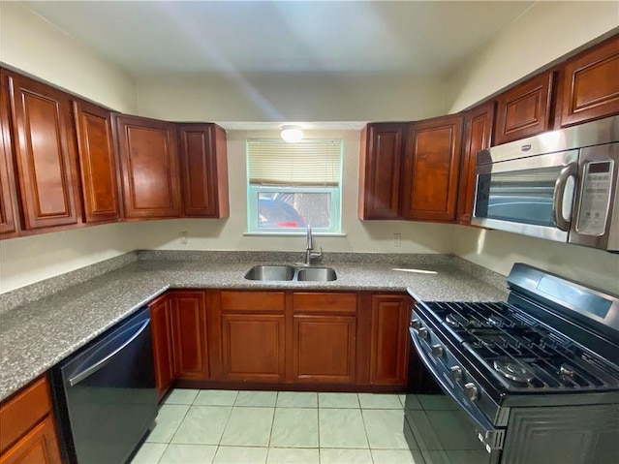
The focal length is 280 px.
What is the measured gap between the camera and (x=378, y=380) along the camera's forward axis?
2169mm

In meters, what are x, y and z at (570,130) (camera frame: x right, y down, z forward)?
(1.01, -0.40, 1.10)

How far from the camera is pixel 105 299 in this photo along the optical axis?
1721 millimetres

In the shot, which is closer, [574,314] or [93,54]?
[574,314]

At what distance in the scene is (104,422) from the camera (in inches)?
54.5

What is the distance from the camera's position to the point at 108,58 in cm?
200

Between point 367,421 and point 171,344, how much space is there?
152 centimetres

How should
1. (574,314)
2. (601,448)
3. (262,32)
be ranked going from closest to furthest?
(601,448), (574,314), (262,32)

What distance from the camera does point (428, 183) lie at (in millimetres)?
2172

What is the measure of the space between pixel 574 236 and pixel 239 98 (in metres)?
2.26

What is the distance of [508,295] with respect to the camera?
70.9 inches

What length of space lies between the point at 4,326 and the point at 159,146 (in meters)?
1.46

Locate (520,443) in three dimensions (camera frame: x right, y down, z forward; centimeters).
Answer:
(72, 72, 96)

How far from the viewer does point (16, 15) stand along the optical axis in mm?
1416

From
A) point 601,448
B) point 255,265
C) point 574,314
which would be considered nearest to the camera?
point 601,448

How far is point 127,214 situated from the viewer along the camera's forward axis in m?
2.11

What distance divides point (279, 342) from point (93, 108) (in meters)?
2.05

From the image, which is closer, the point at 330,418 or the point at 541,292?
the point at 541,292

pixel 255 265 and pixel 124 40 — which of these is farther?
pixel 255 265

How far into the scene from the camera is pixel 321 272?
254 centimetres

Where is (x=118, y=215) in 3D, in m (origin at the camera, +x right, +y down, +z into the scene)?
(-1.40, -0.12, 2.06)

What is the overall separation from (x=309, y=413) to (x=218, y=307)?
101 cm

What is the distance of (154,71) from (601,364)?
3.12 metres
